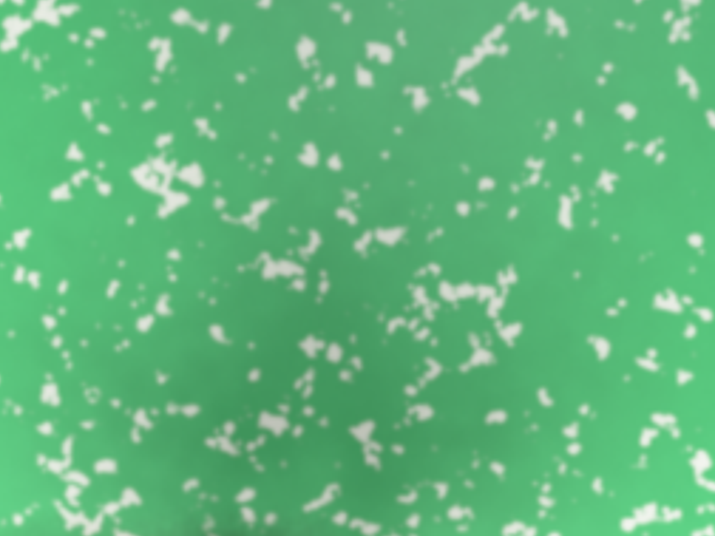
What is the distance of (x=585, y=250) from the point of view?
0.462 feet

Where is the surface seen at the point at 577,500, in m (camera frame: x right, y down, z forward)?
(0.040, 0.043, 0.141)

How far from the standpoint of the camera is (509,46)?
139 mm

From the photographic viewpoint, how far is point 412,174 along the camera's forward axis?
138mm

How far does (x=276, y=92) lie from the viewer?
137 millimetres

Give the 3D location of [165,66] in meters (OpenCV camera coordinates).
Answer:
(-0.033, -0.034, 0.135)

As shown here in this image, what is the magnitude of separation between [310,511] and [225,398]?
0.026 m

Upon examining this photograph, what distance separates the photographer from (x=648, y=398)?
5.59 inches

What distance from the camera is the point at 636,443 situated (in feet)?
0.465

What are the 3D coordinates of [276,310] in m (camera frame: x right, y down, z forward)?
(-0.014, 0.008, 0.137)

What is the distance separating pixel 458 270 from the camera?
139 mm

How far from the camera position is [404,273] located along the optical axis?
139 millimetres

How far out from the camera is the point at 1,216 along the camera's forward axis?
133 mm
